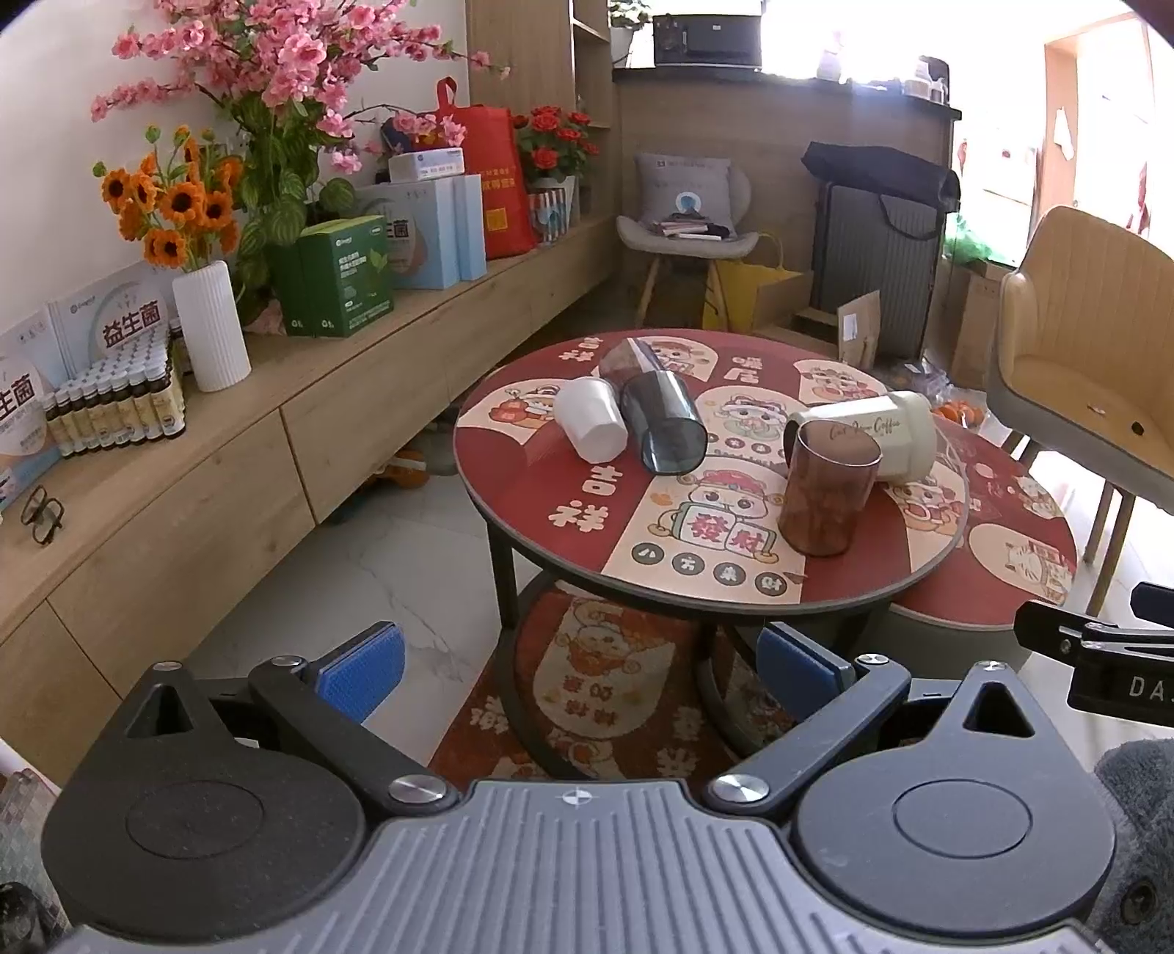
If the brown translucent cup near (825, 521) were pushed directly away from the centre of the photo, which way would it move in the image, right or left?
right
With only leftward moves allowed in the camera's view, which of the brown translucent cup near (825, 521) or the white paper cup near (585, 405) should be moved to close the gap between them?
the brown translucent cup
